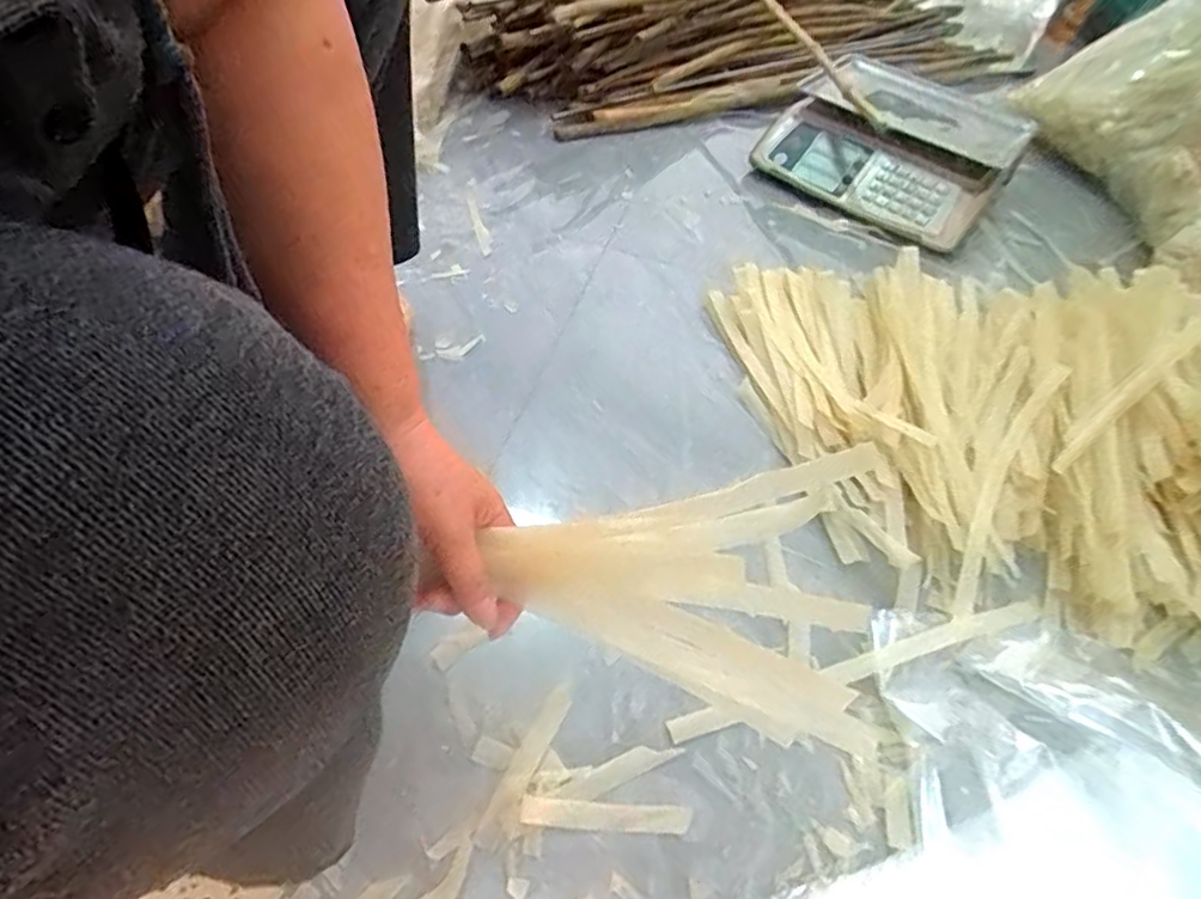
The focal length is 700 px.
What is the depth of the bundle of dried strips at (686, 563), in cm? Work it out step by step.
Opposite edges: (522, 605), (865, 608)
Actual span ~ 19.7 cm
Span in the image = sqrt((865 - 522)**2 + (608 - 605)**2) = 343 px
Depth = focal length * actual span / span in the image = 700 * 19.7 / 343 = 40.2 cm
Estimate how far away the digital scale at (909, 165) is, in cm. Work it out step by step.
Opposite edges: (784, 112), (992, 200)
Actual span ~ 35.6 cm
Span in the image = sqrt((992 - 784)**2 + (200 - 112)**2) = 226 px
Depth = focal length * actual span / span in the image = 700 * 35.6 / 226 = 110.3 cm
